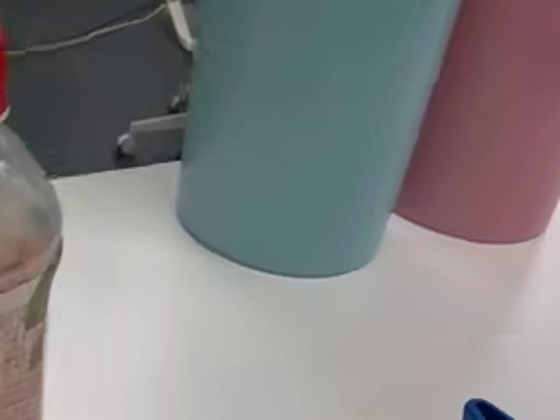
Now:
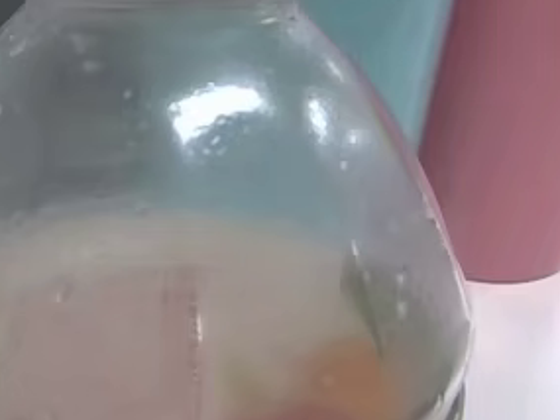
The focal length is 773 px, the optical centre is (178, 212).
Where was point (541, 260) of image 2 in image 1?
[519, 224]
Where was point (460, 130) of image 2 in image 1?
[461, 99]
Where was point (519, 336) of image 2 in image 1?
[498, 282]
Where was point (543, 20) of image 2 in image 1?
[539, 5]
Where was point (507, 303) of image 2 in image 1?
[488, 257]
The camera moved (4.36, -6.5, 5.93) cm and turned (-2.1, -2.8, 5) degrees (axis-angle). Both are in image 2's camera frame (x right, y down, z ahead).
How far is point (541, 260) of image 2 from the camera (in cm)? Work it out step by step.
Same point in image 1: (519, 224)
Lens distortion: small
Corrected for the turn = (519, 224) rotated by (2.1, 2.8, -5) degrees = (564, 163)
Shift in y = 163 - 260 = -97 px
Pixels from centre = 163 - 212 = -49 px
Depth = (focal length * move down - pixels from centre * move ahead) / shift = (773 * (-6.5) - (-49) * 5.93) / (-97) = (-5024.5 - (-290.57)) / (-97) = -4733.93 / (-97) = 48.8 cm
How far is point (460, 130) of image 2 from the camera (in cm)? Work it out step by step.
Same point in image 1: (461, 99)
Lens distortion: small
Corrected for the turn = (461, 99) rotated by (2.1, 2.8, -5) degrees = (494, 41)
Shift in y = 41 - 130 = -89 px
Pixels from centre = 41 - 212 = -171 px
Depth = (focal length * move down - pixels from centre * move ahead) / shift = (773 * (-6.5) - (-171) * 5.93) / (-89) = (-5024.5 - (-1014.03)) / (-89) = -4010.47 / (-89) = 45.1 cm
